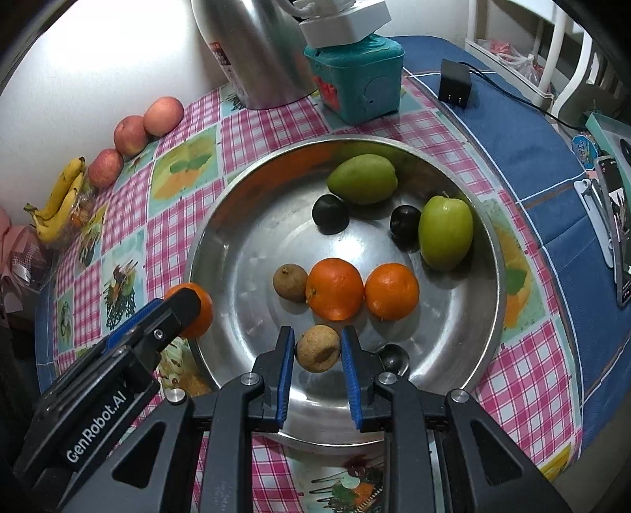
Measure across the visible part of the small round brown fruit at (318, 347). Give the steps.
True span ≈ 2.6 cm
Edge pixels: (318, 324), (318, 373)
Apparent span = 373 - 324 = 49 px
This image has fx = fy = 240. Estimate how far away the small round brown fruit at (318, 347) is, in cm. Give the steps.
Depth = focal length * true span / apparent span = 240 * 2.6 / 49 = 12.7 cm
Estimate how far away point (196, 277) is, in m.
0.182
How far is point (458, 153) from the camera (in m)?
0.192
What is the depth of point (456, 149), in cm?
19.4
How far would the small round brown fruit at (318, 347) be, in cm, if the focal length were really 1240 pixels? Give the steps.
Depth = focal length * true span / apparent span = 1240 * 2.6 / 49 = 65.8 cm
